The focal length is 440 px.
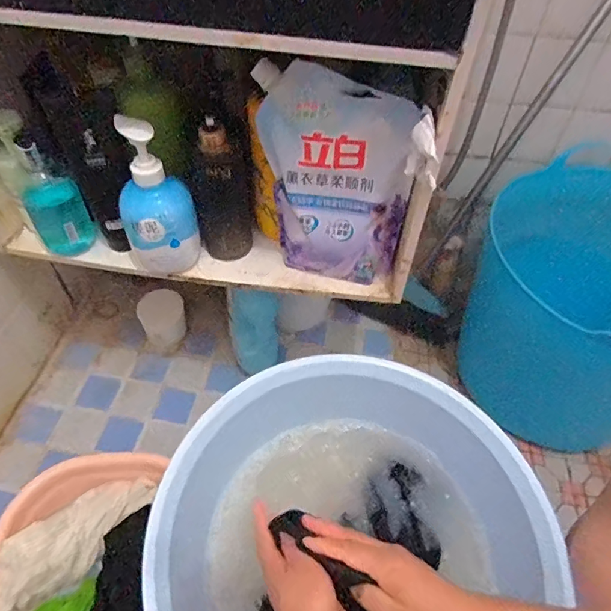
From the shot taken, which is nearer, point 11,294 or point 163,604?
point 163,604

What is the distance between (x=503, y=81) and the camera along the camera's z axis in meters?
0.781

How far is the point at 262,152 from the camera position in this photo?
531 mm

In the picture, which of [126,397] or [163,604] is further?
[126,397]

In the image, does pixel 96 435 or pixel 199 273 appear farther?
pixel 96 435

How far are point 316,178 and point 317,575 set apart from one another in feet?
1.309

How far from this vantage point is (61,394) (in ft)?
2.702

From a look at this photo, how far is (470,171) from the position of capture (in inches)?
34.72

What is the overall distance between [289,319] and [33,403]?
0.506m

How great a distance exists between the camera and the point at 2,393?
760 mm

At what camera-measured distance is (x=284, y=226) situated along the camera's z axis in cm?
58.6

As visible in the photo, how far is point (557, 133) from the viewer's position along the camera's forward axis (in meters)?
0.835

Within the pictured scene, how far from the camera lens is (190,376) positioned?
88.7cm

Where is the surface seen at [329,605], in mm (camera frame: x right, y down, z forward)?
(19, 245, 364)

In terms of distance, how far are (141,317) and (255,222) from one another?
1.317ft

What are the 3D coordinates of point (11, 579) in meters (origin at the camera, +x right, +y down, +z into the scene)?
(-0.375, 0.349, 0.567)

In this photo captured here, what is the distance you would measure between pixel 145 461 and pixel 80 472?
0.302 feet

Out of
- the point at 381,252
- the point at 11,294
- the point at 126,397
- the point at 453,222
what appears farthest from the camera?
the point at 453,222

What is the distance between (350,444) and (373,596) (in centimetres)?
22.9

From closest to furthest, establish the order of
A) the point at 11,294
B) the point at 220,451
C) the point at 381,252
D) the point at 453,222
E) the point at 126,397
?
the point at 381,252, the point at 220,451, the point at 11,294, the point at 126,397, the point at 453,222

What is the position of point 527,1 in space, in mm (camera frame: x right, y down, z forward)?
(344, -472, 690)

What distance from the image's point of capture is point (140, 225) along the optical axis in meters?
0.528

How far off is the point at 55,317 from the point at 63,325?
2.5 centimetres
